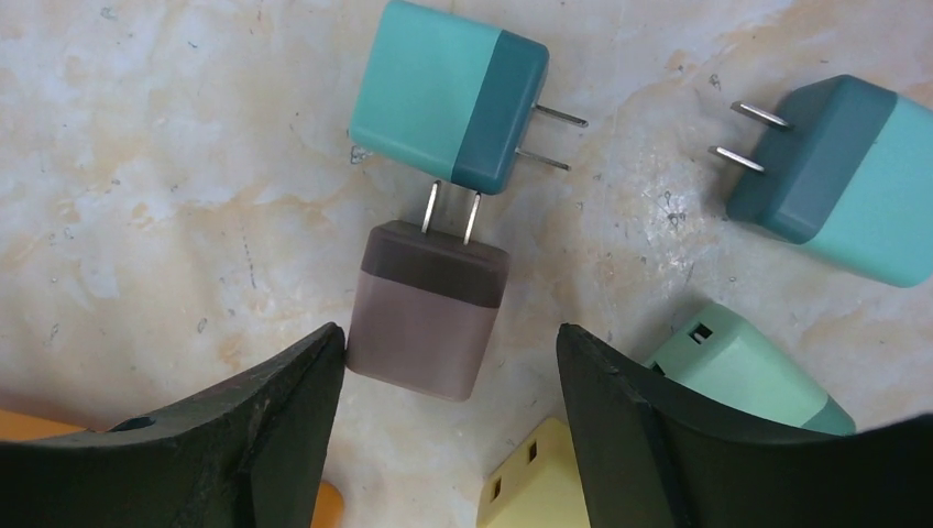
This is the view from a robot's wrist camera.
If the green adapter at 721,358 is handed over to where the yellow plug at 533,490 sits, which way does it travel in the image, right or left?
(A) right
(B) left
(B)

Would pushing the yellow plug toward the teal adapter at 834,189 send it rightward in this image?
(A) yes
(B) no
(A)

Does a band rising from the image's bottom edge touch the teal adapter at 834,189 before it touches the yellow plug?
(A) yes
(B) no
(B)

